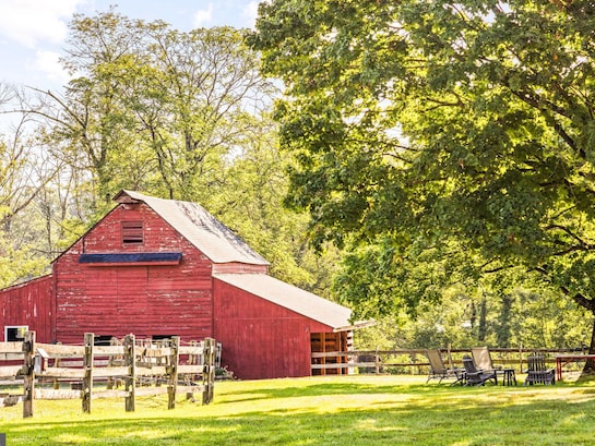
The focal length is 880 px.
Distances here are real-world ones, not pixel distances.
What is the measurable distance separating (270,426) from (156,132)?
34948 mm

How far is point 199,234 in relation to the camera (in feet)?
121

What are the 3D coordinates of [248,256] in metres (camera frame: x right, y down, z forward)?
(-2.22, 1.53, 39.80)

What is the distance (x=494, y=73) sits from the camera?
1498 centimetres

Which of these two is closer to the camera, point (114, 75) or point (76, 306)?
point (76, 306)

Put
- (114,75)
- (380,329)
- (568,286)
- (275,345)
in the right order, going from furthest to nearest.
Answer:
(380,329), (114,75), (275,345), (568,286)

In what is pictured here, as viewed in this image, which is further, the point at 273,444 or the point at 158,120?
the point at 158,120

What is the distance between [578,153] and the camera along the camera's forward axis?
16.0 metres

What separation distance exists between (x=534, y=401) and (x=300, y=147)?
22.5 feet

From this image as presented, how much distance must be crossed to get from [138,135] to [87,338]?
32.3 meters

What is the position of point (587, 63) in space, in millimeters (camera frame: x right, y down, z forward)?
(5169, -2837, 15788)

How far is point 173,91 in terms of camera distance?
155 ft

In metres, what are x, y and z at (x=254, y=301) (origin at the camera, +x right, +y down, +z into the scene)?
(-1.63, 3.00, 33.59)

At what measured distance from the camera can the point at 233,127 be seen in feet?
157

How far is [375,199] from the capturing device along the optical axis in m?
16.8

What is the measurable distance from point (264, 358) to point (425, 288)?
1049 centimetres

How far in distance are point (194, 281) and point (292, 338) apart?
15.3ft

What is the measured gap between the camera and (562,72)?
1583 cm

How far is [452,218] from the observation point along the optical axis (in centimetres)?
1590

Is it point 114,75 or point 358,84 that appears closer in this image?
point 358,84

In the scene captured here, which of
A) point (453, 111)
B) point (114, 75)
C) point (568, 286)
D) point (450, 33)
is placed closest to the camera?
point (450, 33)

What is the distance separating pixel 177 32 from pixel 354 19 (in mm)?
32785

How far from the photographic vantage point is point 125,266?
3524 centimetres
